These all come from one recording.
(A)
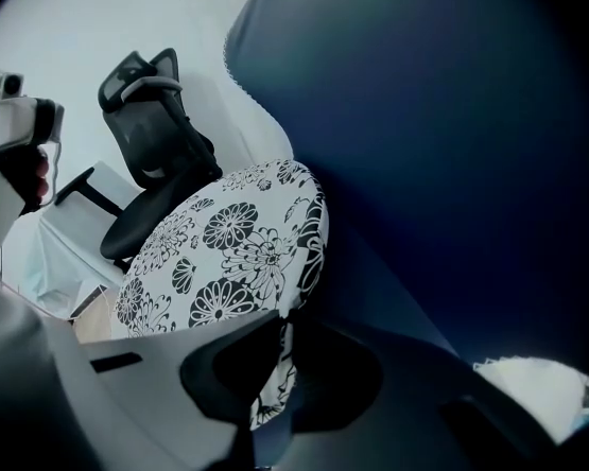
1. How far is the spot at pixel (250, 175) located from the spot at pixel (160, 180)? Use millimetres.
759
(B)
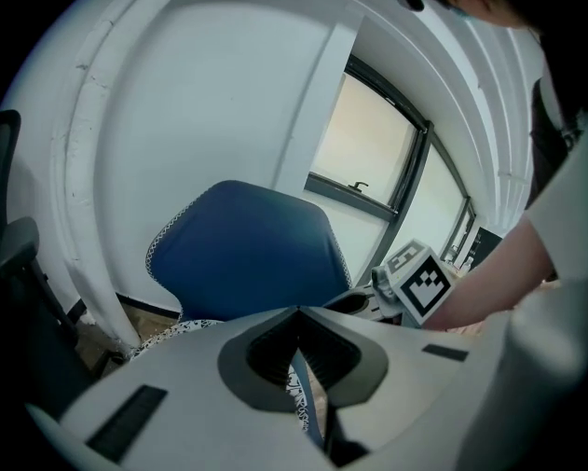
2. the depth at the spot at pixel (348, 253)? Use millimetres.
1083
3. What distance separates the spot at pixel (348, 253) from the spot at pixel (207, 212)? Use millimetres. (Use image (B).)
1040
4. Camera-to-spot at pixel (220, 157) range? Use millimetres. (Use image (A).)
969
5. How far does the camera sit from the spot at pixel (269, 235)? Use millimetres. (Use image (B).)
306
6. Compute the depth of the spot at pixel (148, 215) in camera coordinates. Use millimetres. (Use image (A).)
360
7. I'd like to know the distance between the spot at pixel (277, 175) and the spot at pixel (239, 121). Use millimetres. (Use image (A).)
491
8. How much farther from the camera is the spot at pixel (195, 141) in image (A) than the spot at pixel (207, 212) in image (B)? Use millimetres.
176
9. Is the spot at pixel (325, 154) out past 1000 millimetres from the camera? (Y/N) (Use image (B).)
N.
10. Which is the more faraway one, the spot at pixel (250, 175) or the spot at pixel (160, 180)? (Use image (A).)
spot at pixel (160, 180)
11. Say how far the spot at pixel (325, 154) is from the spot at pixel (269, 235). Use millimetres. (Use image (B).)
717
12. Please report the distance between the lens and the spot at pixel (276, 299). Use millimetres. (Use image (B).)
330
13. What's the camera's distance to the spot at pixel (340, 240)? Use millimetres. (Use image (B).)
1008
